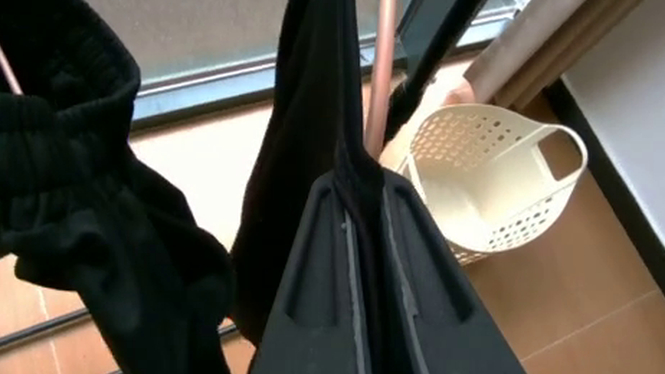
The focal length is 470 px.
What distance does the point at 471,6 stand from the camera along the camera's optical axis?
381 millimetres

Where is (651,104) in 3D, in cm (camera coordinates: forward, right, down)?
(128.3, 87.3, -22.6)

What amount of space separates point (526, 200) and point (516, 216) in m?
0.05

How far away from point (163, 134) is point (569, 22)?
1.10 metres

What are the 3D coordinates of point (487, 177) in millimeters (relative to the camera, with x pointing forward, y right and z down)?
(1318, 435, -26)

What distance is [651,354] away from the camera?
1304 mm

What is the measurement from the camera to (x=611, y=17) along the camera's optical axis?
117.0cm

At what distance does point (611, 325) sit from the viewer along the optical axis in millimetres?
1319

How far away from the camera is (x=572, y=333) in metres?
1.29

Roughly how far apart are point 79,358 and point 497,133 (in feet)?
3.77

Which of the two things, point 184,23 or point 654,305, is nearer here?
point 184,23

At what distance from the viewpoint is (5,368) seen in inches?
39.26

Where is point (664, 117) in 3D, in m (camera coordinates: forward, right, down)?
(1.262, 0.894, -0.188)

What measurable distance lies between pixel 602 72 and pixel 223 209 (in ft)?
3.82

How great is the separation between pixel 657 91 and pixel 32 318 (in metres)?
1.67

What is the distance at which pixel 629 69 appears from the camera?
4.296ft

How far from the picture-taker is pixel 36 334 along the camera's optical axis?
1.04 meters

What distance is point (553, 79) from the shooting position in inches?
55.28

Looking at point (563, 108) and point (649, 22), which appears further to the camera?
point (563, 108)

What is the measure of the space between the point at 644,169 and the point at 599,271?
32.4 centimetres
